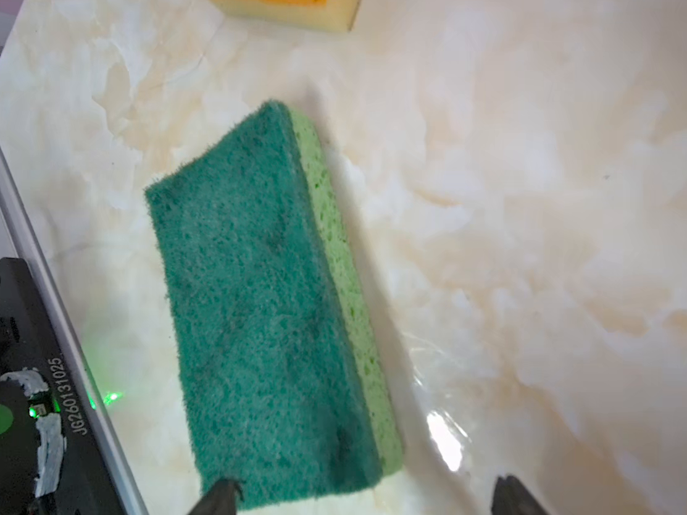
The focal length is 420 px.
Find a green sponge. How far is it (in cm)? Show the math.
Pixel: (289, 416)
Endpoints: (220, 142), (309, 496)
Apparent size = √((309 − 220)² + (496 − 142)²) = 365 px
Actual size ≈ 11.5 cm
Depth = focal length × actual size ÷ apparent size = 420 × 11.5 ÷ 365 = 13.2 cm
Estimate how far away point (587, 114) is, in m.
0.109
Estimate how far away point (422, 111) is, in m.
0.132
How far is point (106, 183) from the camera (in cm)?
21.6
